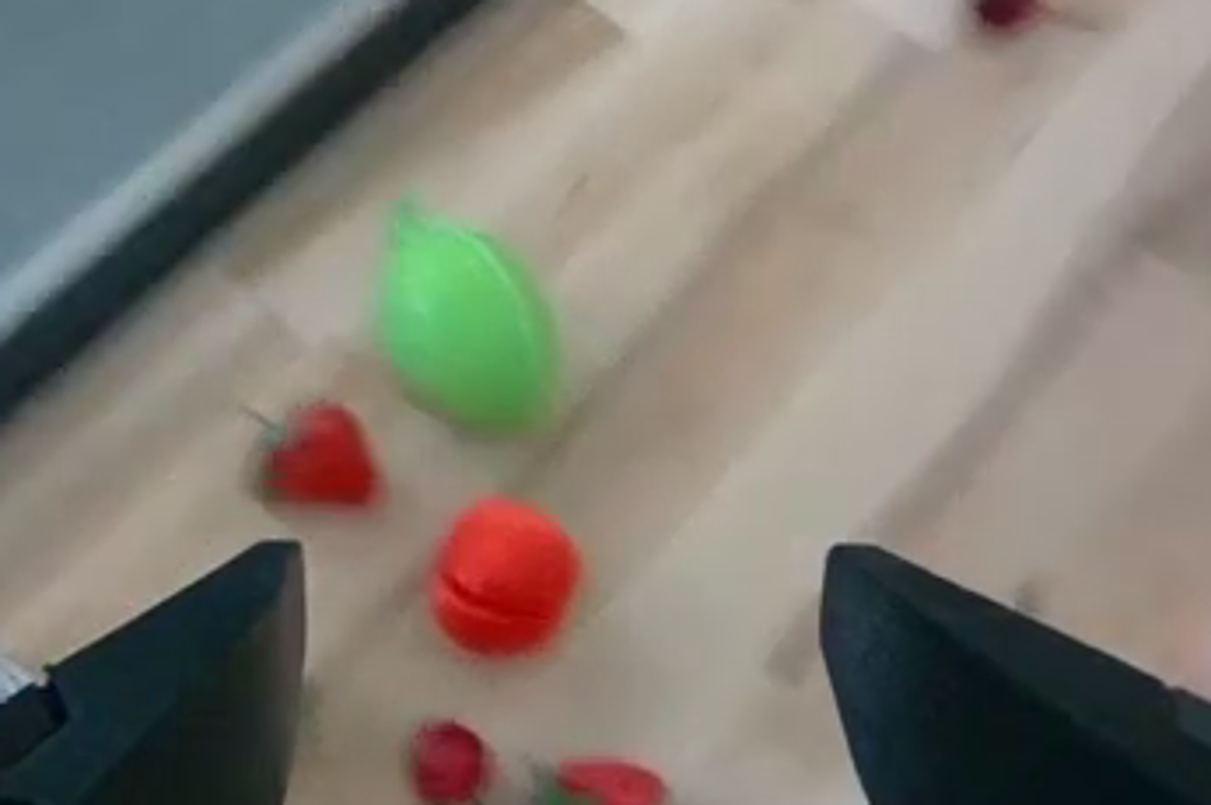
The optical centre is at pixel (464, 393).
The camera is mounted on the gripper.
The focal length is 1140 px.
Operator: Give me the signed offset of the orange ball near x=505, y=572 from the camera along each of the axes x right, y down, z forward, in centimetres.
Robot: (1.1, 4.9, 31.1)
